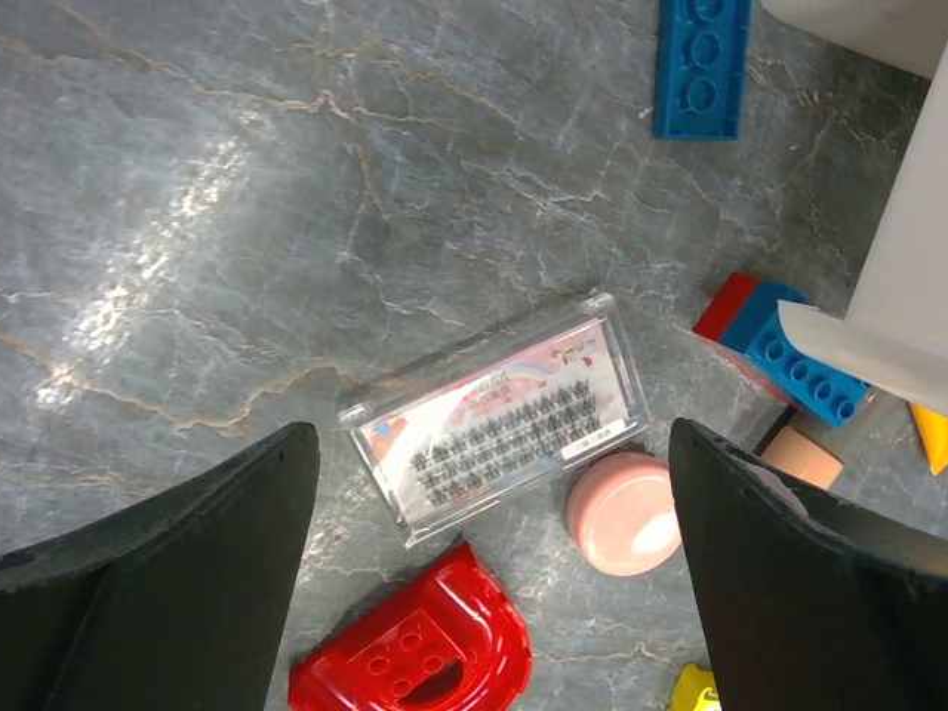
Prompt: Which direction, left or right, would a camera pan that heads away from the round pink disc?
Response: left

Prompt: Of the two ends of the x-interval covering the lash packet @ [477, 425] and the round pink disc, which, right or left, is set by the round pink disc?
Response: right

